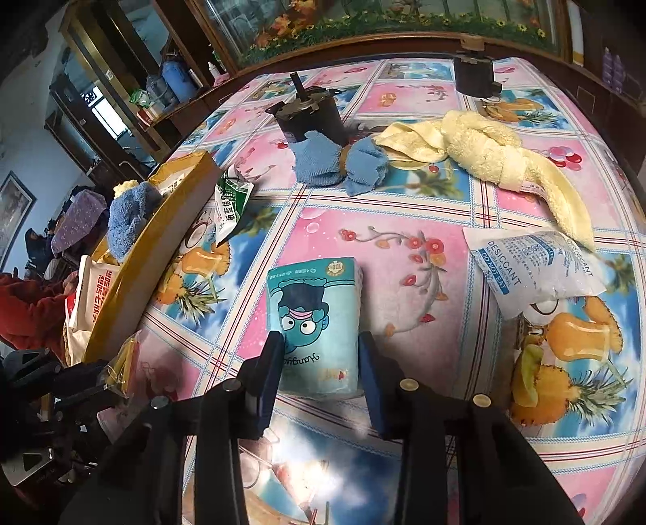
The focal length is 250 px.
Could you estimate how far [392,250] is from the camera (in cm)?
15.2

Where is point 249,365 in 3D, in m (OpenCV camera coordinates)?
(-0.028, 0.037, 0.092)

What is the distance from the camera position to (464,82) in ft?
0.698

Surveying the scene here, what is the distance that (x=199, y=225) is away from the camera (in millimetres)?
240

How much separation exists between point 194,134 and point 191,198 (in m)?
0.315

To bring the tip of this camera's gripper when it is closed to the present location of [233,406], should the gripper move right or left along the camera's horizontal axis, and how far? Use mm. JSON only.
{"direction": "left", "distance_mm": 29}

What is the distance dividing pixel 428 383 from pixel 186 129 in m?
1.922

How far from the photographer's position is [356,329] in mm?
115

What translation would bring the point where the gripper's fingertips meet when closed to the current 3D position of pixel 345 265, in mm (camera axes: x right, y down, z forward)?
(12, -41, 0)

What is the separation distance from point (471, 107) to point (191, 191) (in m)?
0.339

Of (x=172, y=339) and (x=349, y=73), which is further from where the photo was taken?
(x=349, y=73)

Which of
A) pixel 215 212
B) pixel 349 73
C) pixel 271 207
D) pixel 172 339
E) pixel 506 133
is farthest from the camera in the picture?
pixel 349 73

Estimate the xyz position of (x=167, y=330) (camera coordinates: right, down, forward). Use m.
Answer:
(-0.130, 0.049, 0.181)

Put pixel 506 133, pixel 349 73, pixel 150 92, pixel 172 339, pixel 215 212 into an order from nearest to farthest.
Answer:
1. pixel 506 133
2. pixel 172 339
3. pixel 215 212
4. pixel 349 73
5. pixel 150 92

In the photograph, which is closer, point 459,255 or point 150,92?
point 459,255

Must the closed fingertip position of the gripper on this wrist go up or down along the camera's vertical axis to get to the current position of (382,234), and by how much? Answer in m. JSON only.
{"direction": "up", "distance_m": 0.063}

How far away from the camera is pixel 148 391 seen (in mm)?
156

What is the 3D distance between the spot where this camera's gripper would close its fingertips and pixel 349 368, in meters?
0.027

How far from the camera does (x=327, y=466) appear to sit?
10.0 centimetres

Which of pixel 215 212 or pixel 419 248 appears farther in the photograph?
pixel 215 212

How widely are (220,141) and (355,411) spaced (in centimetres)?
42.7

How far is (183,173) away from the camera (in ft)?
0.918

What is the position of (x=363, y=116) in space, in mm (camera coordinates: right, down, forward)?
(51, -184, 247)

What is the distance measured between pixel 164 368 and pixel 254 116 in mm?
418

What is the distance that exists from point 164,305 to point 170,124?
2082 millimetres

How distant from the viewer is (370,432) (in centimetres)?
10.4

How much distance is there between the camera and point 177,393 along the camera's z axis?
147 mm
